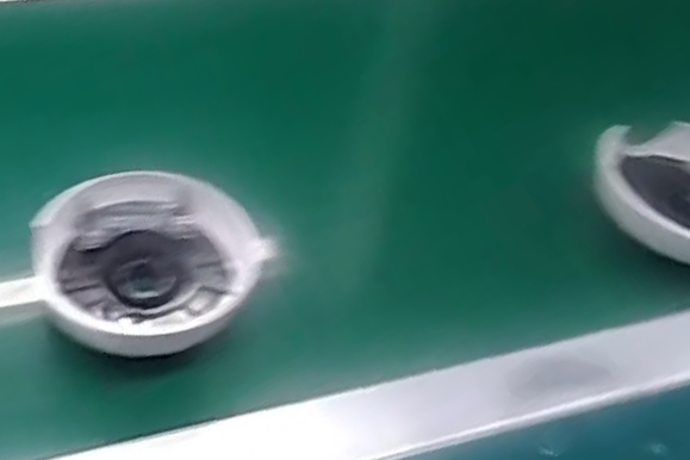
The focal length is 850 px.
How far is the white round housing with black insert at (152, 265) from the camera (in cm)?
47.7
